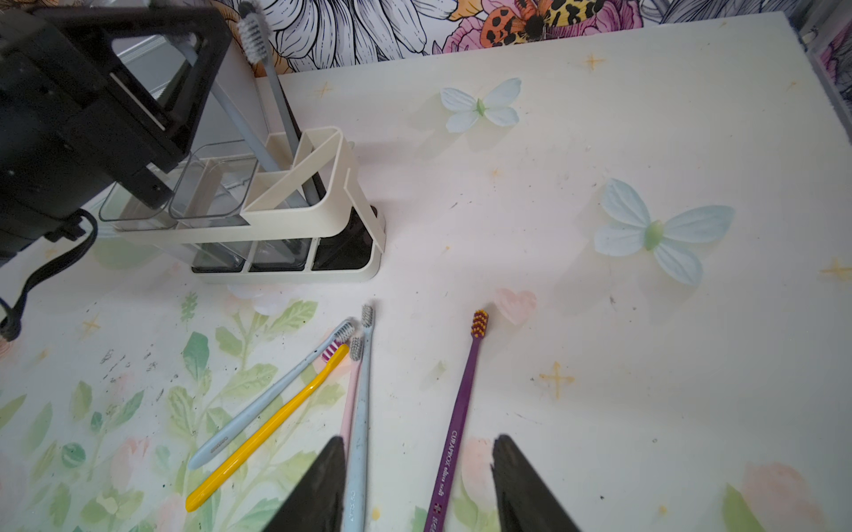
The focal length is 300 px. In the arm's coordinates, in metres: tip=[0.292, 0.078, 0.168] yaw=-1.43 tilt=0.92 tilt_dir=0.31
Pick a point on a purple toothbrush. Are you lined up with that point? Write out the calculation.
Purple toothbrush: pixel (461, 406)
Spot straight below the gripper: (462, 437)
Error right in the image ≈ 0.001 m
Error up in the image ≈ 0.021 m
Image right, in the arm's axes = (cos(yaw), sin(yaw)) = (cos(-1.43), sin(-1.43)) = (0.140, -0.990)
Image up, in the arm's axes = (-sin(yaw), cos(yaw)) = (0.990, 0.140)
Move = error right · image right + error up · image up = 0.001 · (0.140, -0.990) + 0.021 · (0.990, 0.140) = (0.021, 0.002) m
Goal = tip + move = (0.292, 0.078) + (0.021, 0.002) = (0.313, 0.080) m
Length of the move = √(0.021² + 0.002²) = 0.021 m
Lined up (within 0.02 m)? 0.021 ≥ 0.02, so no
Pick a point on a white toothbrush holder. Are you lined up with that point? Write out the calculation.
White toothbrush holder: pixel (294, 221)
Spot straight below the gripper: (462, 437)
Error right in the image ≈ -0.112 m
Error up in the image ≈ 0.140 m
Image right, in the arm's axes = (cos(yaw), sin(yaw)) = (cos(-1.43), sin(-1.43)) = (0.140, -0.990)
Image up, in the arm's axes = (-sin(yaw), cos(yaw)) = (0.990, 0.140)
Move = error right · image right + error up · image up = -0.112 · (0.140, -0.990) + 0.140 · (0.990, 0.140) = (0.123, 0.130) m
Goal = tip + move = (0.292, 0.078) + (0.123, 0.130) = (0.415, 0.208) m
Length of the move = √(0.123² + 0.130²) = 0.179 m
Lined up (within 0.02 m)? 0.179 ≥ 0.02, so no
